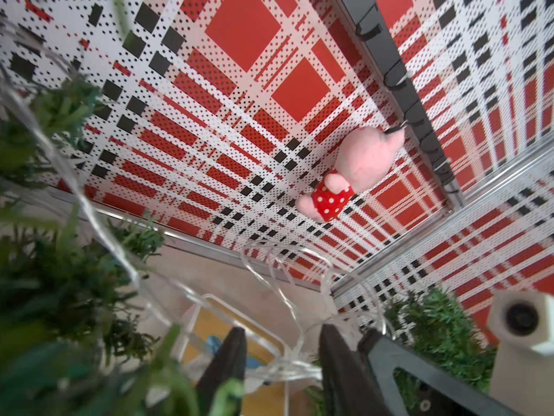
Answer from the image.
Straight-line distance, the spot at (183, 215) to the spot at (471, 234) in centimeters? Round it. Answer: 73
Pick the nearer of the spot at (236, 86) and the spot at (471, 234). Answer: spot at (236, 86)
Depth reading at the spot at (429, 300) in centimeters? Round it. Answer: 30
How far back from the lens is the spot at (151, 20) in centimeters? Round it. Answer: 27
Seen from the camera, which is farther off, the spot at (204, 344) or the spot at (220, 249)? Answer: spot at (220, 249)
